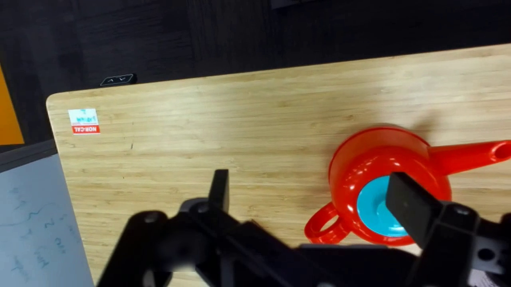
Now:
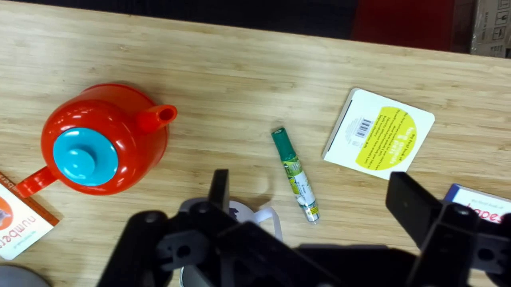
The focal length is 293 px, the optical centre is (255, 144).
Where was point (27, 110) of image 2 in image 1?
[285, 163]
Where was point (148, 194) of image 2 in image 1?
hidden
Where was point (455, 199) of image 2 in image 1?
out of view
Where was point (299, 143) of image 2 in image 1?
out of view
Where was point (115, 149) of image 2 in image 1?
hidden
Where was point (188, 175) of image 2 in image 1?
hidden
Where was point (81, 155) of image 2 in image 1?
hidden
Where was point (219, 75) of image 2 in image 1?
[503, 100]
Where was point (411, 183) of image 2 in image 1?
on the gripper
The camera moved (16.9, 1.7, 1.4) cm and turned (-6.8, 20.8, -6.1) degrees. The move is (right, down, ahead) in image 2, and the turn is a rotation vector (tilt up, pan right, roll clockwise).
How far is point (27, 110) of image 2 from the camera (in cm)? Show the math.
Same point in image 1: (285, 163)
Lens distortion: small
Corrected for the turn = (285, 163) rotated by (6.8, -20.8, 6.1) degrees = (176, 125)
Parallax in x = 176 − 27 = 149 px
Pixels from centre = 176 − 255 = -79 px
Depth = (focal length × move right − pixels from centre × move ahead) / parallax = (293 × 16.9 − (-79) × 1.4) / 149 = (4951.7 − (-110.6)) / 149 = 5062.3 / 149 = 34.0 cm
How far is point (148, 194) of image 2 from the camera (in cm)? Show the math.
Same point in image 1: hidden, so can't triangulate
Depth by eye ≈ 38.2 cm
